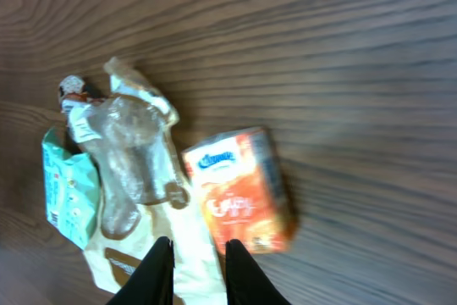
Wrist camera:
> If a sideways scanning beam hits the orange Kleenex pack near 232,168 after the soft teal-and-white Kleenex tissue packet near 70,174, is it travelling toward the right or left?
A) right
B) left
A
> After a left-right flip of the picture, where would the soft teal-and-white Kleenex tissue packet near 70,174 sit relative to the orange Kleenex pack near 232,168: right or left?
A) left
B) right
B
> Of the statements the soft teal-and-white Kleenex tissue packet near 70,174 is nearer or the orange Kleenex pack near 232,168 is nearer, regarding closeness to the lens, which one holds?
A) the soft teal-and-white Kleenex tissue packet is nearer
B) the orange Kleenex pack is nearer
B
